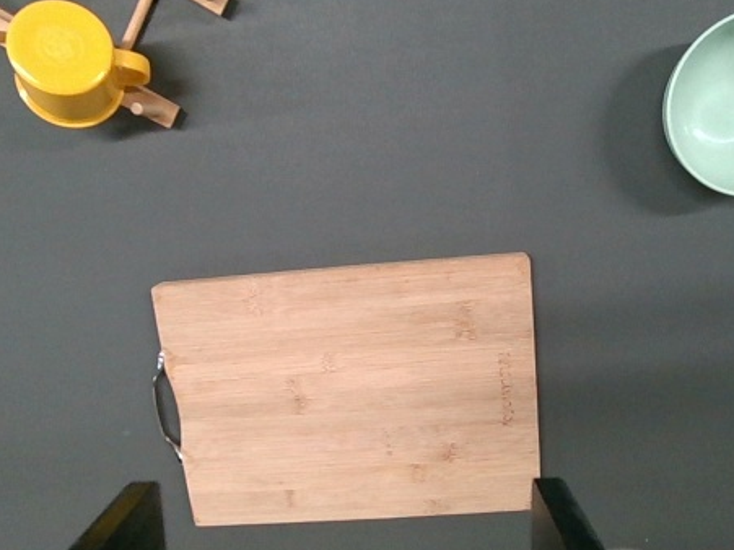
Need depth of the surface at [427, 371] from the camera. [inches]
21.8 inches

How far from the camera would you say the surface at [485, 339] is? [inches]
21.3 inches

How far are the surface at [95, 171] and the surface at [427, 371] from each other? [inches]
13.4 inches

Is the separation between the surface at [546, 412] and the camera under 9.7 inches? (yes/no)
no

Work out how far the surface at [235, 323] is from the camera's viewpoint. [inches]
22.2 inches

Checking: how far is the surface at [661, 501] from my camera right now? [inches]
22.4 inches

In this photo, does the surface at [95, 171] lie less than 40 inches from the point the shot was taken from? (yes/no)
yes

